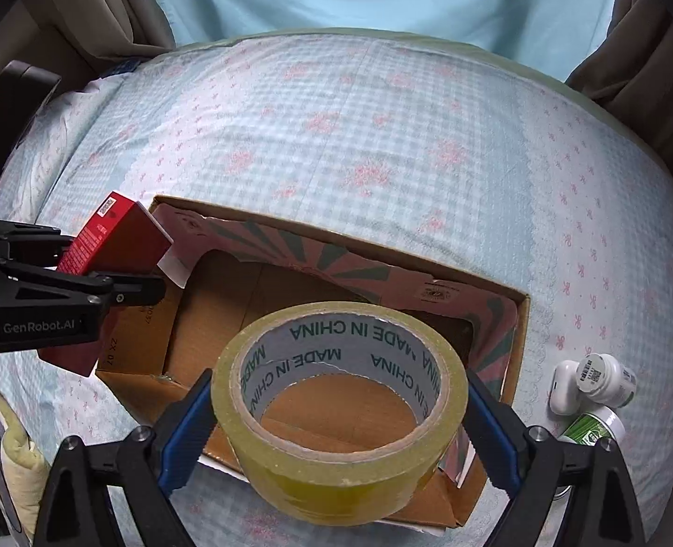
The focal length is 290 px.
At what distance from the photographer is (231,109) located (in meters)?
0.383

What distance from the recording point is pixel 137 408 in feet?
0.539

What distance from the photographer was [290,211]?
0.307 metres

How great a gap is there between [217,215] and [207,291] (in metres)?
0.109

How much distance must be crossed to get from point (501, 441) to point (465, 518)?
0.124 m

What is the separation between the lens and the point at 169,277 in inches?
9.83

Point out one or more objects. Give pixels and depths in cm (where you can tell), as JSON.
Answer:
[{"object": "green-labelled bottle", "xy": [595, 426]}, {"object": "white jar", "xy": [606, 379]}, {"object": "carton", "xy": [117, 246], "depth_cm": 13.1}, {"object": "white earbud case", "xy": [564, 389], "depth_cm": 20.3}]

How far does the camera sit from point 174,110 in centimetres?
41.3

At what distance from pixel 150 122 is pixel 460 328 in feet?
2.015

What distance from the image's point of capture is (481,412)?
0.267ft

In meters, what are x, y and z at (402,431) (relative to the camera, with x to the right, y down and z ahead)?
(0.060, 0.142, 0.227)

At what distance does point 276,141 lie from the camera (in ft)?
1.129

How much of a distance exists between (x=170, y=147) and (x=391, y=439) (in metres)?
0.501

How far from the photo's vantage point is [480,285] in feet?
0.559

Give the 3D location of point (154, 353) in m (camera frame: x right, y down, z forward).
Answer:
(-0.187, 0.078, 0.245)

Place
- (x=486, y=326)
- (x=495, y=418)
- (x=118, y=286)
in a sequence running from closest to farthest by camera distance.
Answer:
1. (x=495, y=418)
2. (x=118, y=286)
3. (x=486, y=326)

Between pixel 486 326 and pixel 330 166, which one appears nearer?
pixel 486 326

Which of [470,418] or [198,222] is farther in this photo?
[198,222]
